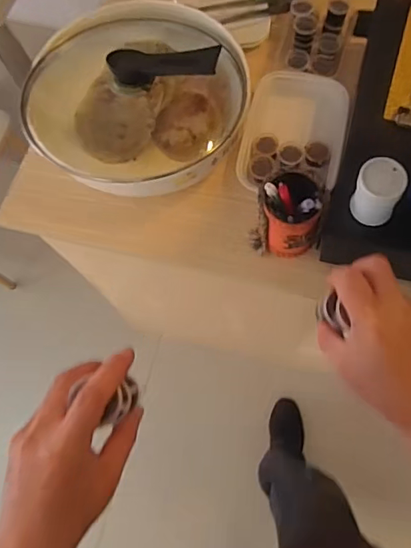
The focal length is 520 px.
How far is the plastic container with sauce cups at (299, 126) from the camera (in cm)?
82.6
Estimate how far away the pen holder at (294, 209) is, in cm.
71.5
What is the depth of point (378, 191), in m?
0.599
